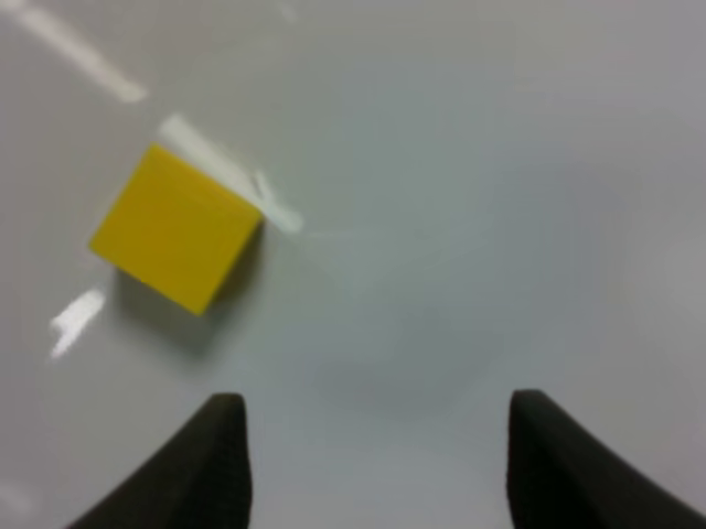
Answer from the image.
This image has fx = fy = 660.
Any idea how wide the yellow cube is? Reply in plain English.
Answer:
My estimate is 0.044 m.
